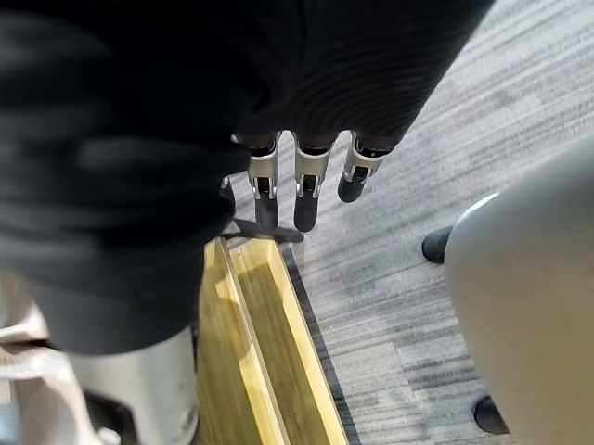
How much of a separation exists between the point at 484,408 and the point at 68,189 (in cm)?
63.1

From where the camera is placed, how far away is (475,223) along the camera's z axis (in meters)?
0.160

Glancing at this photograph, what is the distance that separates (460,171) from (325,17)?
0.545m

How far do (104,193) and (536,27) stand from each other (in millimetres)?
686

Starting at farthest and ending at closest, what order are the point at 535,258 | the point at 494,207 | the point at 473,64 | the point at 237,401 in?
the point at 473,64 → the point at 237,401 → the point at 494,207 → the point at 535,258

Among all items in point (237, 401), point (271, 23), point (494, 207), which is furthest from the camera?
point (237, 401)

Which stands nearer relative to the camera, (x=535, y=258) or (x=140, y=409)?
(x=140, y=409)

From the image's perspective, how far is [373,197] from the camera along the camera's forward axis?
56.0cm

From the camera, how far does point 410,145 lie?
0.532 metres

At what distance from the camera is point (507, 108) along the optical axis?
0.464m

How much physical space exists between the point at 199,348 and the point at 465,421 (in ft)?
1.550

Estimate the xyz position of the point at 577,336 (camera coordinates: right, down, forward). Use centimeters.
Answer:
(11.8, 4.2, 11.1)

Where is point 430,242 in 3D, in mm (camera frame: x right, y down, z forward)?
(255, 15, 503)

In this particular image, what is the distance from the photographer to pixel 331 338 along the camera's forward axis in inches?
23.14

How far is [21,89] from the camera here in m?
0.034

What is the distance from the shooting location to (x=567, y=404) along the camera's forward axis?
117 millimetres

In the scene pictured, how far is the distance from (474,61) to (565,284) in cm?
54.0

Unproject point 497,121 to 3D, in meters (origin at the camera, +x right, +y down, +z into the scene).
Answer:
(0.355, -0.192, 0.469)

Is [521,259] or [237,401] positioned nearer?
[521,259]

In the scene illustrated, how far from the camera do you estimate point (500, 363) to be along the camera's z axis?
5.88 inches

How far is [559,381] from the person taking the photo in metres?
0.119

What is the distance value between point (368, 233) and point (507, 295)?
428 millimetres

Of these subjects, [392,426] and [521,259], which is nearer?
[521,259]
